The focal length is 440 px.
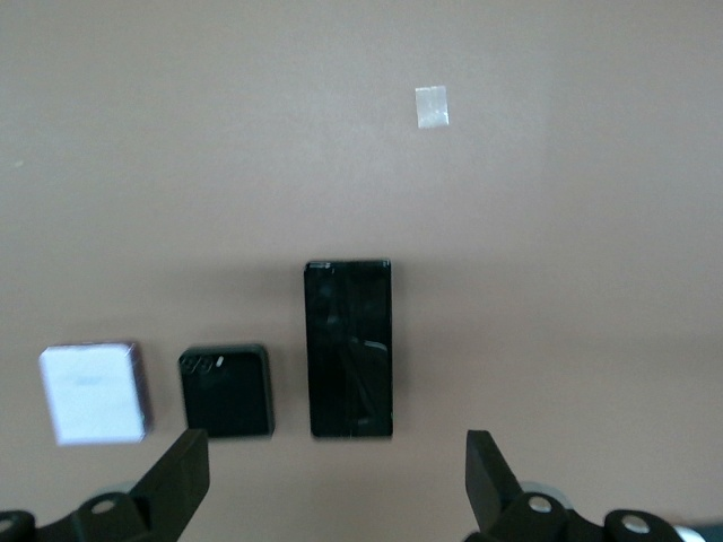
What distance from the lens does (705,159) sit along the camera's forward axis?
0.355 metres

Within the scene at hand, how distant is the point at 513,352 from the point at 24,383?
43.5 centimetres

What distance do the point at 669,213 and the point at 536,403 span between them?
19.8cm

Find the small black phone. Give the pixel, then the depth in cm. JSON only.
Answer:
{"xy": [228, 391], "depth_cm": 37.4}

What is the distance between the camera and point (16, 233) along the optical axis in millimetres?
359

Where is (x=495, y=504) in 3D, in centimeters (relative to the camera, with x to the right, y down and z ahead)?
(3.5, 6.1, 11.5)

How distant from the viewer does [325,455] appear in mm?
402

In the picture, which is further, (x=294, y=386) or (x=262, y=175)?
(x=294, y=386)

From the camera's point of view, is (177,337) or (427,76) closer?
(427,76)

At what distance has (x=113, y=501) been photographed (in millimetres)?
107

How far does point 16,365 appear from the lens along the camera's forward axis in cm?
38.3

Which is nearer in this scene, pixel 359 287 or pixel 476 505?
pixel 476 505

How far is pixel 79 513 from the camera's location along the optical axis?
103 mm

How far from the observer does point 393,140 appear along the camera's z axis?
34.9 cm

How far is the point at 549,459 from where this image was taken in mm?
405

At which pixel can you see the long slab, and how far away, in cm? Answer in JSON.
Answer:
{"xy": [349, 348], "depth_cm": 35.9}

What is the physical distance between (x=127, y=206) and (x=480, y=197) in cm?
29.0

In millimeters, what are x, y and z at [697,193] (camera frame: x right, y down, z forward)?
(276, -68, 361)

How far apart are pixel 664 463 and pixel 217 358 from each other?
422mm

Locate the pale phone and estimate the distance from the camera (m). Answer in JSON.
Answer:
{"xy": [95, 391], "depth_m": 0.371}
